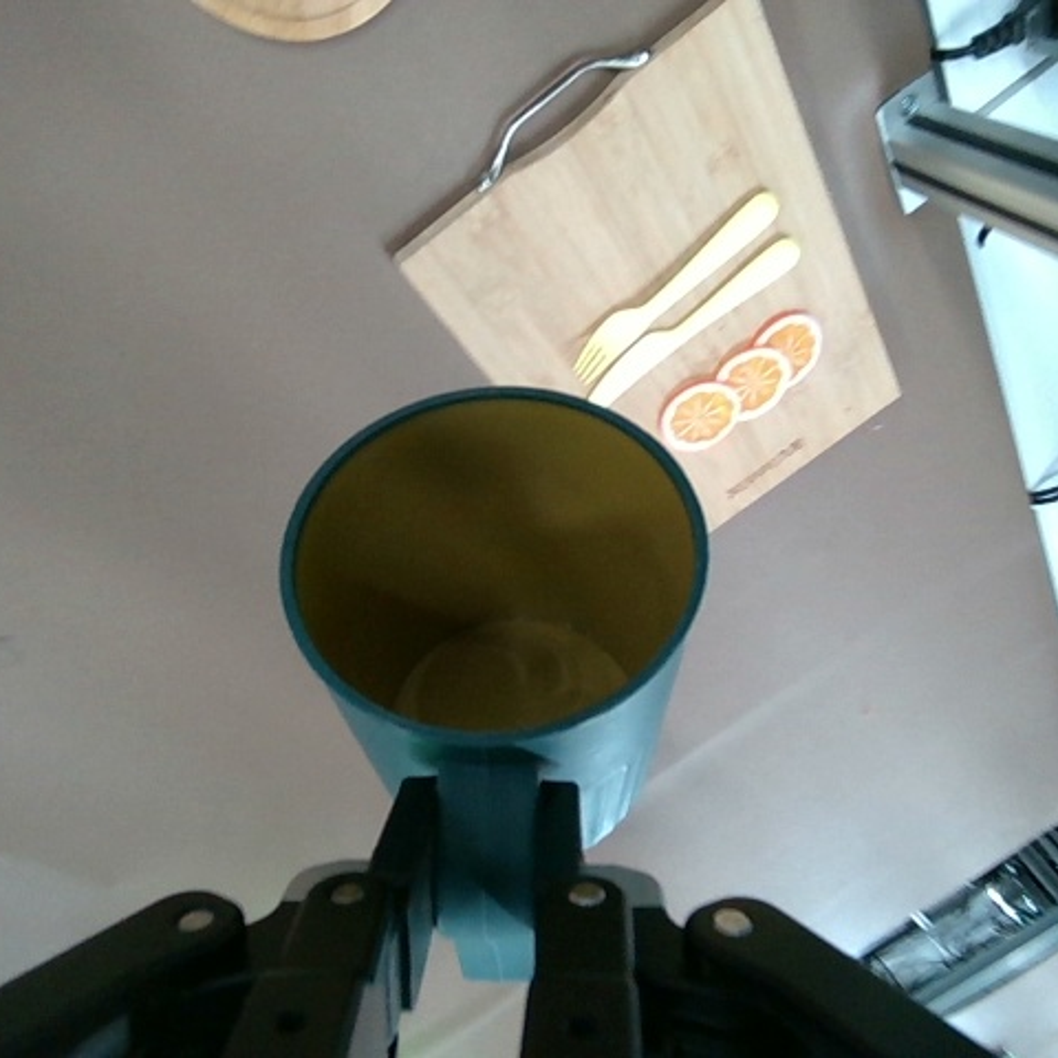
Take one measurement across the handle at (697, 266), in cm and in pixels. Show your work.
Real span ≈ 10.2 cm
Endpoints: (645, 312), (775, 199)
Span in the image = √((775 - 645)² + (312 - 199)²) = 172 px
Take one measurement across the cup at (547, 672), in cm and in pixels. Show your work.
Real span ≈ 10.2 cm
Endpoints: (414, 405), (620, 819)
Span in the image = √((620 - 414)² + (819 - 405)²) = 462 px
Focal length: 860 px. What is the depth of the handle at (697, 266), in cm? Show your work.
Depth = focal length × real span / span in the image = 860 × 10.2 / 172 = 51.0 cm
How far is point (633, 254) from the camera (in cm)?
51.6
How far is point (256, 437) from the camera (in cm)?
52.6
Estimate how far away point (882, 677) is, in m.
0.931
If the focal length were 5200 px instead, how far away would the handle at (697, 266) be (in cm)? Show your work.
Depth = focal length × real span / span in the image = 5200 × 10.2 / 172 = 308.4 cm
